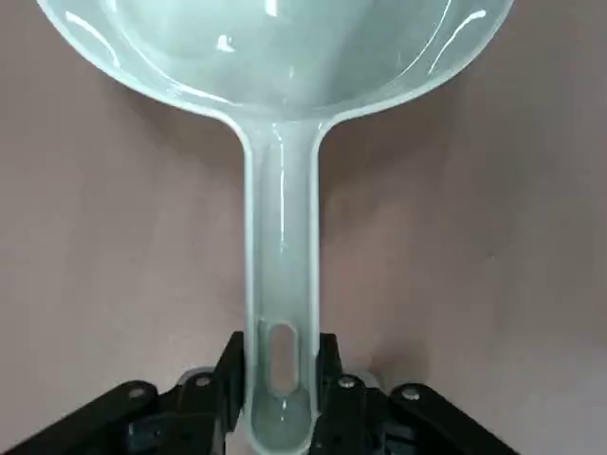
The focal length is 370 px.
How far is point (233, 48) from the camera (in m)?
0.197
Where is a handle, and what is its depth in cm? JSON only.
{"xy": [281, 149], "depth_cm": 15.6}
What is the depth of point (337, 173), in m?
0.217
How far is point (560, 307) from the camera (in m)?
0.237
